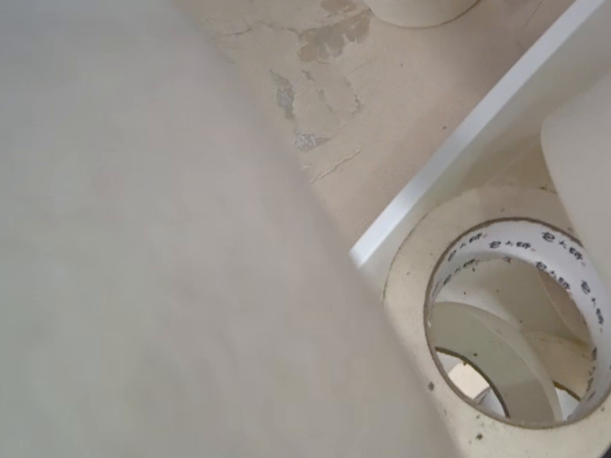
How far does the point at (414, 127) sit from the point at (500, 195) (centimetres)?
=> Looks like 13.2 centimeters.
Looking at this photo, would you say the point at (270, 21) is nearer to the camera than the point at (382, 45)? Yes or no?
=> no
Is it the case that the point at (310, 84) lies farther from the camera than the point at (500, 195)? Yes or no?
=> yes
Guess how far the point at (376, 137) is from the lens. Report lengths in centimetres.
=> The point at (376, 137) sits about 33.4 centimeters away.
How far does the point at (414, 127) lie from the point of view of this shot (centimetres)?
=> It's roughly 31.9 centimeters from the lens.
